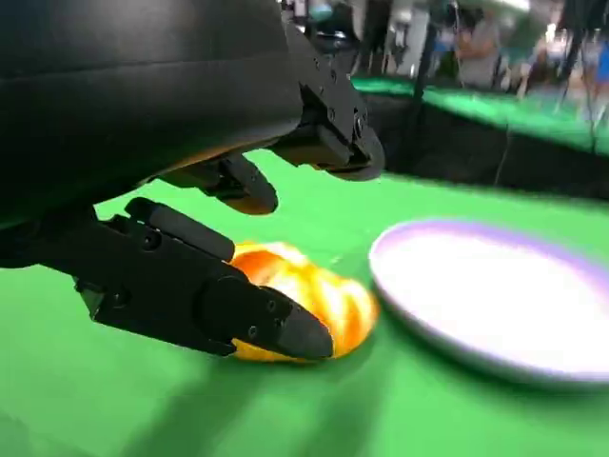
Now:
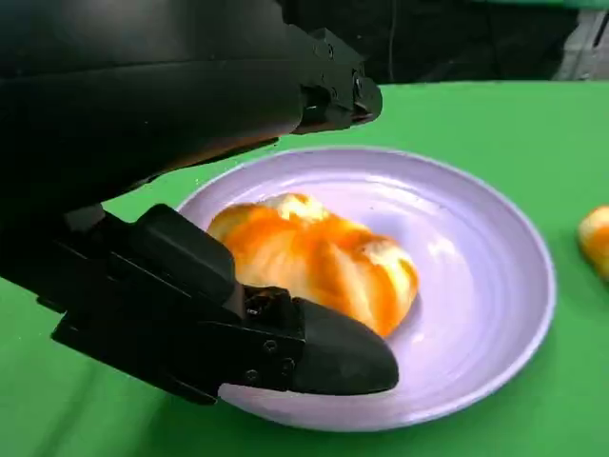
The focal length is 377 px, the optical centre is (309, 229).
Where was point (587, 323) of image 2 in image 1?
out of view
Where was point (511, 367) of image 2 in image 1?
out of view
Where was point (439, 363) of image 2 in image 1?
[586, 371]
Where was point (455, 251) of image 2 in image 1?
[589, 313]
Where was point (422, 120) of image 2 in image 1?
[545, 225]
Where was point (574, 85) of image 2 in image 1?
out of view
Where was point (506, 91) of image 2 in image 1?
out of view
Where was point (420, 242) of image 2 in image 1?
[558, 300]
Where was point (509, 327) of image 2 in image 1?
out of view
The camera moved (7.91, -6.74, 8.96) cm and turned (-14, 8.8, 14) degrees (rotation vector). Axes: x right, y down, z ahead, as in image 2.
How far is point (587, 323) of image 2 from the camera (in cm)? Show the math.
In image 1: out of view, so can't triangulate
Estimated depth ≈ 17.9 cm
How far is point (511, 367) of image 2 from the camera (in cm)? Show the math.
In image 1: out of view, so can't triangulate
Estimated depth ≈ 13.3 cm
